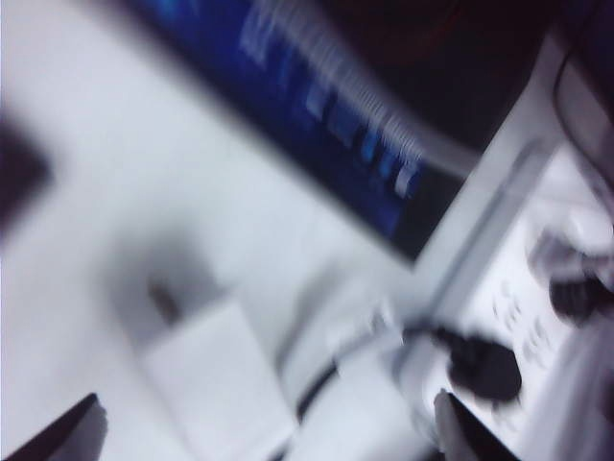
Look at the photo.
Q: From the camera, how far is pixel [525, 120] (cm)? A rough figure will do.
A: About 28 cm.
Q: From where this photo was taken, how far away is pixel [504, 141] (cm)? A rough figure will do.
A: About 27 cm.
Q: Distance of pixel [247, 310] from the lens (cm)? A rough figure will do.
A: About 20 cm.
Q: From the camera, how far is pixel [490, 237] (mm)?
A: About 261 mm.
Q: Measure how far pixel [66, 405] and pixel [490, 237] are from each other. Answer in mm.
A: About 229 mm.
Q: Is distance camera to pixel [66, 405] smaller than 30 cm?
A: Yes.
